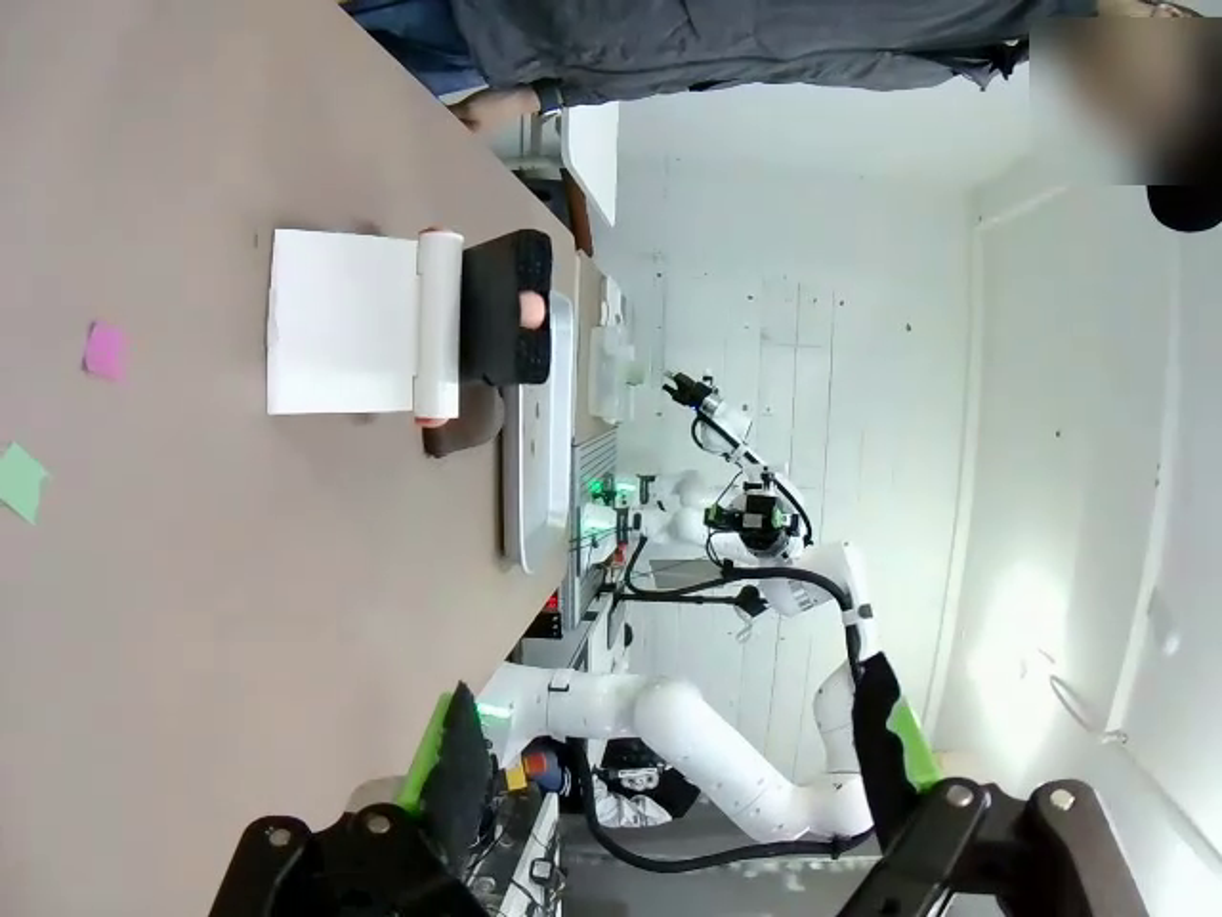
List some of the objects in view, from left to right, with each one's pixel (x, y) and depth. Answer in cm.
- green sticky note: [21, 478], 18.5 cm
- pink sticky note: [105, 344], 22.5 cm
- white paper roll: [440, 255], 37.5 cm
- white tray: [537, 438], 96.5 cm

